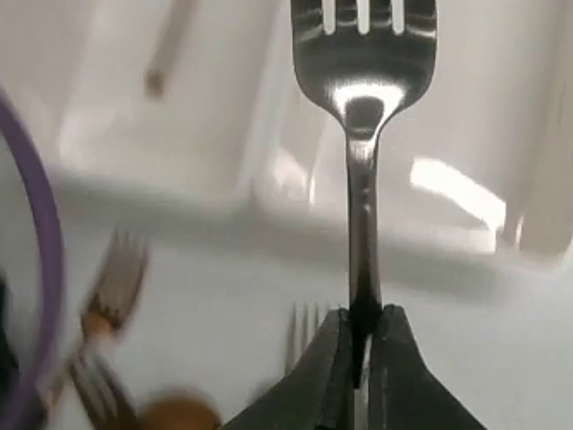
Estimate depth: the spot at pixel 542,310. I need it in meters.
I'd say 0.351 m.
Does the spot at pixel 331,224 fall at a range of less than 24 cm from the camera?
No.
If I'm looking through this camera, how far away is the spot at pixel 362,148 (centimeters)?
I'd say 14.0 cm.
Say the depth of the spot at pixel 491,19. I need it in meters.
The depth is 0.373 m.
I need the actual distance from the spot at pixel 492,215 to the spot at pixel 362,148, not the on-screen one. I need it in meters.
Approximately 0.240 m.
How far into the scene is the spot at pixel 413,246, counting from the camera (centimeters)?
Somewhere near 36.5 cm.
